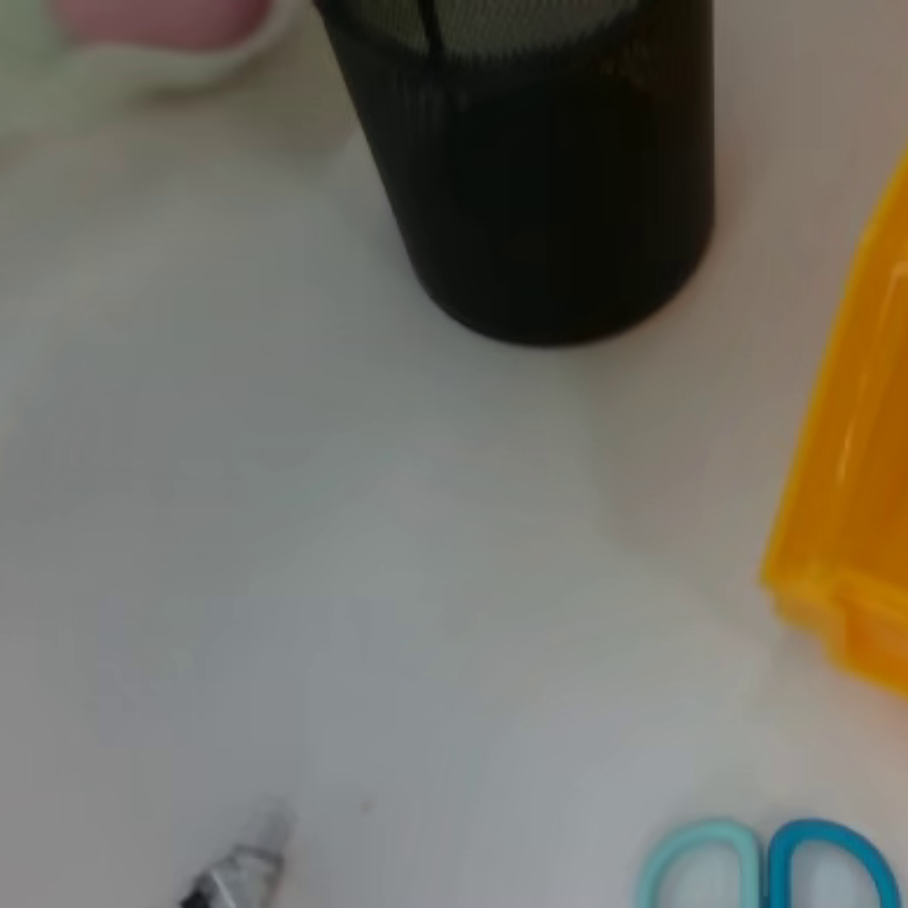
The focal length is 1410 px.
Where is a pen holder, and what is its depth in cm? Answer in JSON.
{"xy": [538, 134], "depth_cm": 28.0}
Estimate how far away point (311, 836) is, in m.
0.310
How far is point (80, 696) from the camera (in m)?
0.328
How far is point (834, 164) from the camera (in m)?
0.363
